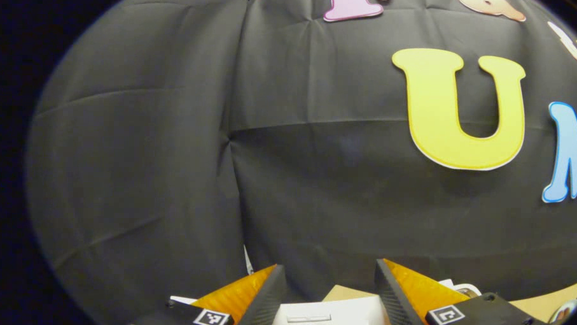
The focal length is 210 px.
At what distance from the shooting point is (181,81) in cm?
51.9

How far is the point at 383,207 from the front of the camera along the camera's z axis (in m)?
0.45

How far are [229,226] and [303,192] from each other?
11.69 inches

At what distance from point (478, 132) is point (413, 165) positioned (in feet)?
0.63

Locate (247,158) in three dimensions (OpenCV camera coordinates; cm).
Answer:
(-13.1, -1.3, 64.2)

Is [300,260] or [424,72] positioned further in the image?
[300,260]

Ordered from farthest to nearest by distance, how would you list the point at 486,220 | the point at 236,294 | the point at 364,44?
the point at 364,44, the point at 486,220, the point at 236,294

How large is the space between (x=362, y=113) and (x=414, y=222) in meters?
0.34

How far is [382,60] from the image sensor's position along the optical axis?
1.354 feet

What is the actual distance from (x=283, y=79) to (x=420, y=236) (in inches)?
24.70

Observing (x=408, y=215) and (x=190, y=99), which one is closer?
(x=408, y=215)

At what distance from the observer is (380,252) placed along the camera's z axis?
1.533ft

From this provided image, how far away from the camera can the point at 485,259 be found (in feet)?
0.95

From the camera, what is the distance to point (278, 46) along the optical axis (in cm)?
56.8

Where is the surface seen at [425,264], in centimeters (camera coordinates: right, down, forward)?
(36.7, 32.3, 39.9)

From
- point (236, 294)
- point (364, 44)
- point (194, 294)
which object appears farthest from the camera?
point (194, 294)

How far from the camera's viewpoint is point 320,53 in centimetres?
49.9

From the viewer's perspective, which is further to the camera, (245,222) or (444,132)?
(245,222)

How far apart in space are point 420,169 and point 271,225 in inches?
19.13

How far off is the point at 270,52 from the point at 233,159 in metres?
0.42

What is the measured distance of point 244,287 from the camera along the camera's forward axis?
0.10 m

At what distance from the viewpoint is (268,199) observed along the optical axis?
624 millimetres

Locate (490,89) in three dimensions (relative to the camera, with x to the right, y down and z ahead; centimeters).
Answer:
(46.1, -21.7, 26.9)
